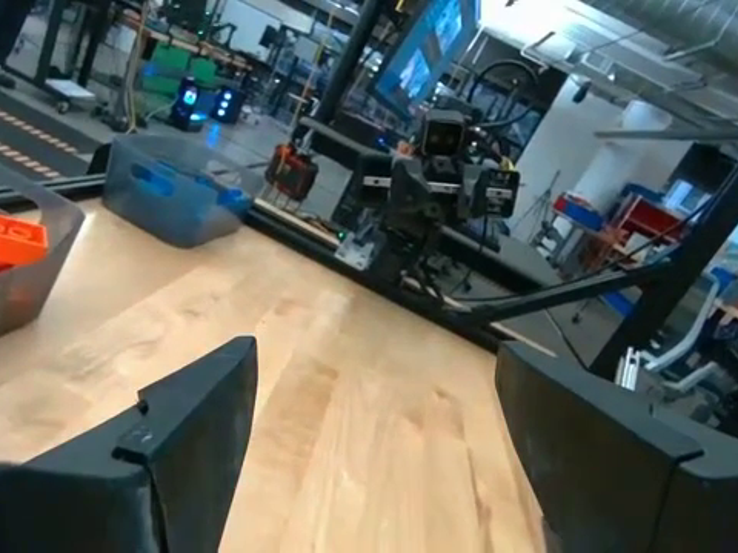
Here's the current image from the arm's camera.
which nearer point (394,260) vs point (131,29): point (394,260)
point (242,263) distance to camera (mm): 621
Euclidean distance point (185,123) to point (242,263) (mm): 4818
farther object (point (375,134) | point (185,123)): point (185,123)
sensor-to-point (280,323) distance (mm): 528
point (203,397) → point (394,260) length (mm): 688
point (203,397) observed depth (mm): 74
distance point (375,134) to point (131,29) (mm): 4005
